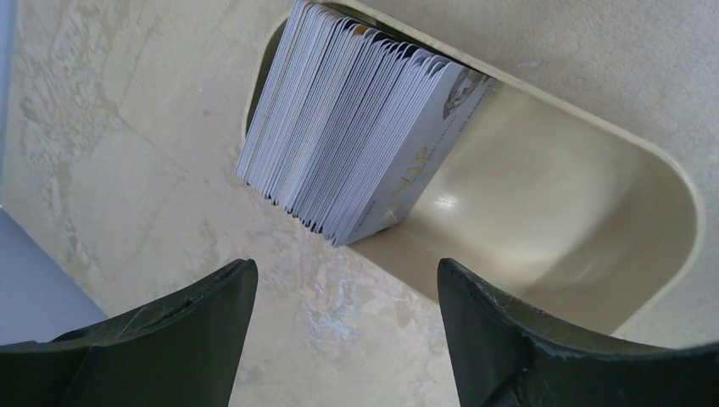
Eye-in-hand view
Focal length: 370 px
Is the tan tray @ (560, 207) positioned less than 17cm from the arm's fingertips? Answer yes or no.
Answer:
Yes
